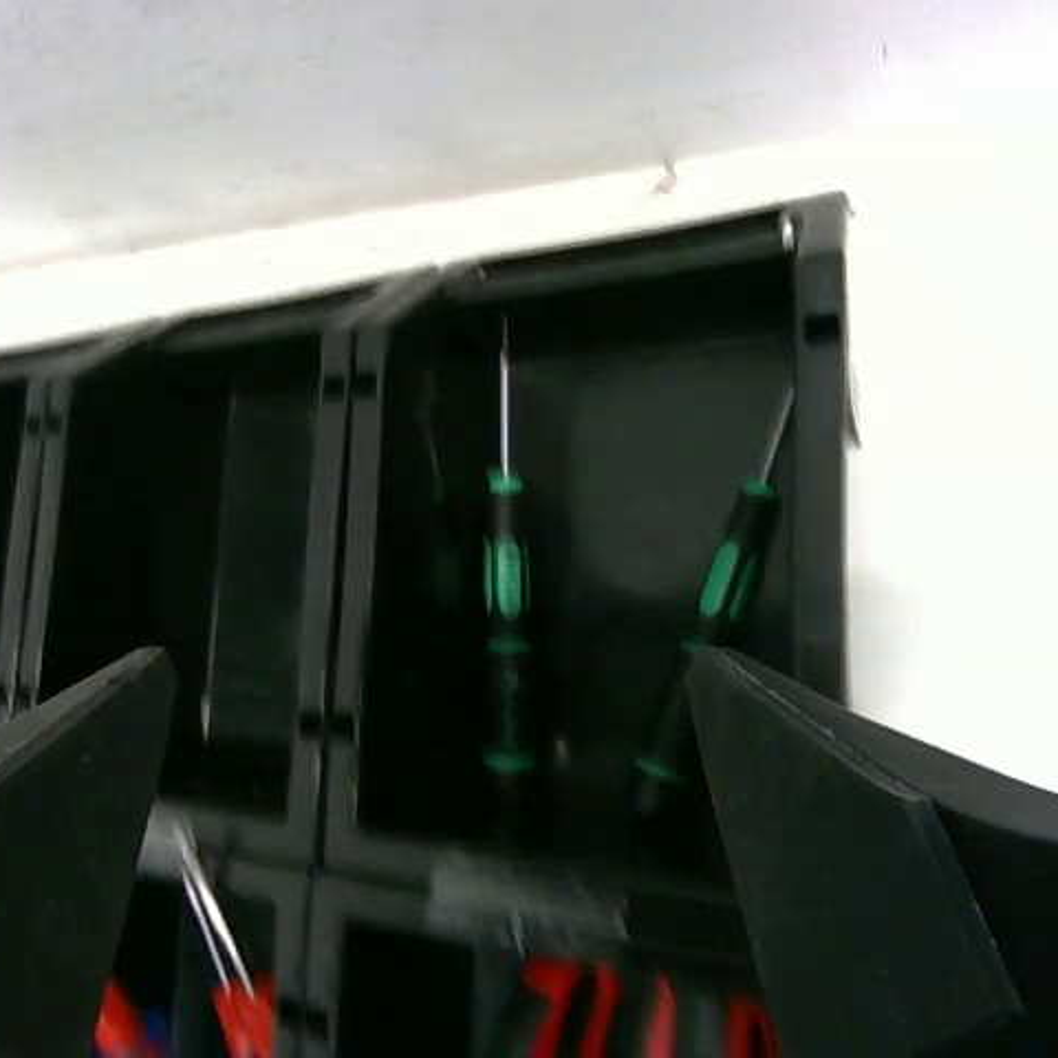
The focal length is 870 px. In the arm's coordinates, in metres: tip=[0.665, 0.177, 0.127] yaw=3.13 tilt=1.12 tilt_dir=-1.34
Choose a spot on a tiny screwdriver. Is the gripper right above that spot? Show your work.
Tiny screwdriver: at (662, 761)
Where the gripper would land: (628, 693)
Offset right in the image ≈ 0.013 m
Offset up in the image ≈ -0.019 m
Image right, in the arm's axes = (cos(yaw), sin(yaw)) = (cos(3.13), sin(3.13)) = (-1.000, 0.012)
Image up, in the arm's axes = (-sin(yaw), cos(yaw)) = (-0.012, -1.000)
Move = offset right × image right + offset up × image up = 0.013 × (-1.000, 0.012) + (-0.019) × (-0.012, -1.000) = (-0.013, 0.019) m
Target = tip + move = (0.665, 0.177) + (-0.013, 0.019) = (0.652, 0.196) m
Distance to move = √((-0.013)² + 0.019²) = 0.023 m
Lined up (within 0.02 m)? 0.023 ≥ 0.02, so no
